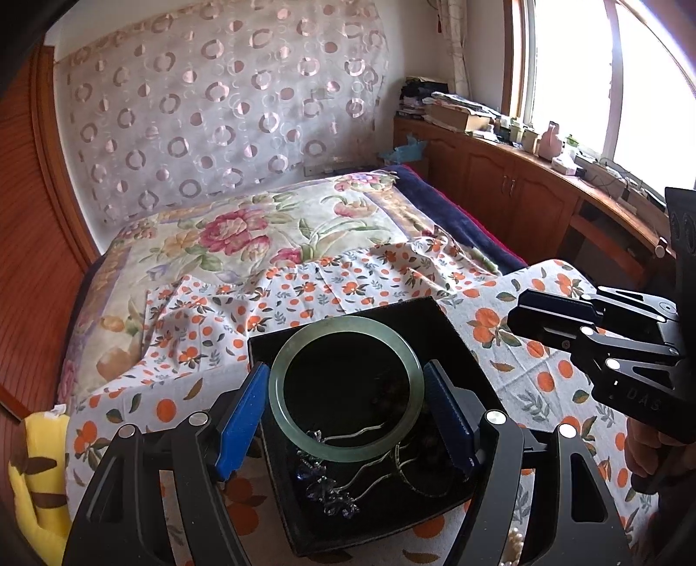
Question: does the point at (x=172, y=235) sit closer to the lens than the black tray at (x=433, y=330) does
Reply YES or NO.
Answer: NO

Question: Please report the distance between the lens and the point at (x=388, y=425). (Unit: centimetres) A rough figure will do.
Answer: Approx. 15 centimetres

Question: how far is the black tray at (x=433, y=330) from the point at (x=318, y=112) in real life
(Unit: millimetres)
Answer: Approx. 1897 millimetres

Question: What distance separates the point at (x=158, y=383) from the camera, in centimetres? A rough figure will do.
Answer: Approx. 19 centimetres

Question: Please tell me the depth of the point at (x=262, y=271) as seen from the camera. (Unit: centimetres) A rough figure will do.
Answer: Approx. 69 centimetres

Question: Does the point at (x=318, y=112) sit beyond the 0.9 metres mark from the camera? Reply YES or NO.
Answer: YES

